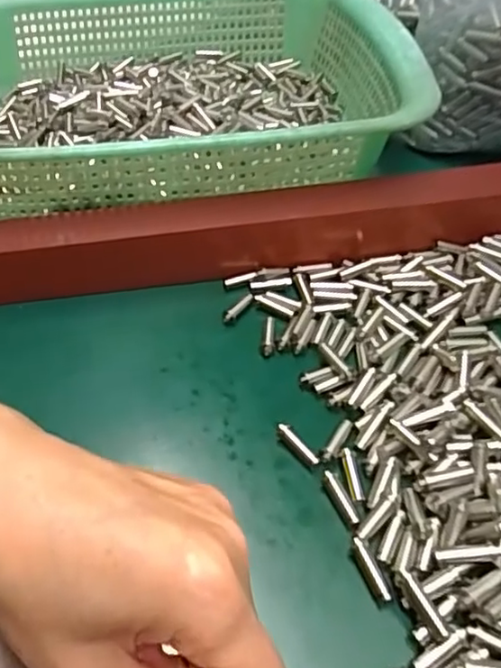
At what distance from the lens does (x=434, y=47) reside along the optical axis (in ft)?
1.203

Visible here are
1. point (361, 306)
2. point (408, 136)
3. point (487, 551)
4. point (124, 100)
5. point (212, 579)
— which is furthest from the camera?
point (408, 136)

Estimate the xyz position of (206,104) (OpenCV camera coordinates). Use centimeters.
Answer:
(-2.8, -14.8, 37.6)

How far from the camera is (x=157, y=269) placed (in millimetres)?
320

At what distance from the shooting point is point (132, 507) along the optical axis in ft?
0.597

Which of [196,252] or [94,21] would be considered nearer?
[196,252]

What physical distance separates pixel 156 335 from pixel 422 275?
0.451 ft

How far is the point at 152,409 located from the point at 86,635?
0.125m

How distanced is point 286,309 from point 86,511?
0.550ft

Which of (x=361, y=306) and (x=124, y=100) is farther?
(x=124, y=100)

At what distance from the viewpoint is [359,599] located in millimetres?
241

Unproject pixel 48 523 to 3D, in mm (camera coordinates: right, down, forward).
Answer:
(-57, 51, 174)

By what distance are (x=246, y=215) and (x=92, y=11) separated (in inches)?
9.41

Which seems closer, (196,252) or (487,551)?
(487,551)

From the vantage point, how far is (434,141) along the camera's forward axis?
404mm

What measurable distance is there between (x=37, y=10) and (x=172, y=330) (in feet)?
0.924

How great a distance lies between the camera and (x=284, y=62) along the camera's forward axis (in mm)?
464

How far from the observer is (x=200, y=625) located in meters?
0.169

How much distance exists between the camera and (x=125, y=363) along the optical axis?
0.303 meters

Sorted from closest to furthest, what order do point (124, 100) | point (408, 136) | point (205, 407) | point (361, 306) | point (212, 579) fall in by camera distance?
point (212, 579)
point (205, 407)
point (361, 306)
point (124, 100)
point (408, 136)

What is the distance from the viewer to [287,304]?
1.055 ft

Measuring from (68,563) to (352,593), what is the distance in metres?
0.112

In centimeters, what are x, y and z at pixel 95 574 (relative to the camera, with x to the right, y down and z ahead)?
(-4.2, 6.2, 17.0)
